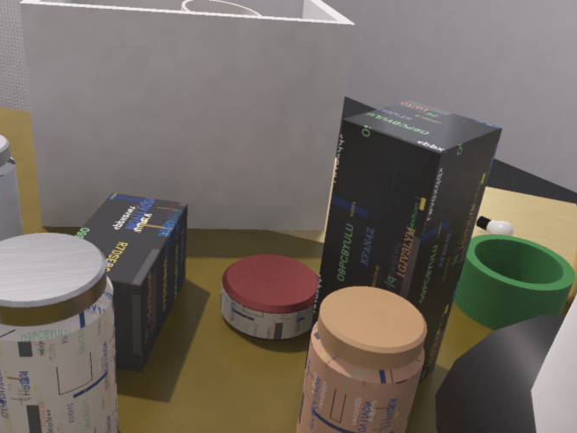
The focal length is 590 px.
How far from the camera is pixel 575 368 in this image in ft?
0.71

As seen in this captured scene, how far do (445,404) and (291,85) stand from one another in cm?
36.7

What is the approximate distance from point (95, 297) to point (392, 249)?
0.580ft

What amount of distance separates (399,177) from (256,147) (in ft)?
0.89

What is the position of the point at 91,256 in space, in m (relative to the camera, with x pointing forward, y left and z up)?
(0.314, 0.106, -0.022)

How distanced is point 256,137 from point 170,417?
0.969ft

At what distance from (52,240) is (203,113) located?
276mm

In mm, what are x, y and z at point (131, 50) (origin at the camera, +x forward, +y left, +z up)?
(532, 143, 152)

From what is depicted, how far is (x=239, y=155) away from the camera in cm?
59.7

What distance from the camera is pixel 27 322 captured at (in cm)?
27.7

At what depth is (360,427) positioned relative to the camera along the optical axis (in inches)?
12.75

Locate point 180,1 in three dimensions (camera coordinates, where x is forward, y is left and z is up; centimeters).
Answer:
(69.4, 12.8, 25.5)

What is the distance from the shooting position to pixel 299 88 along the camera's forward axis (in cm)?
57.5

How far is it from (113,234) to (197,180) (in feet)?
0.55

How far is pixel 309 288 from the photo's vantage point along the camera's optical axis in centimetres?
49.0

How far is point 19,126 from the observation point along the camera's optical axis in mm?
842

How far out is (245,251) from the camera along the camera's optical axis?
599 mm

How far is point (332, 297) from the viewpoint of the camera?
13.34 inches
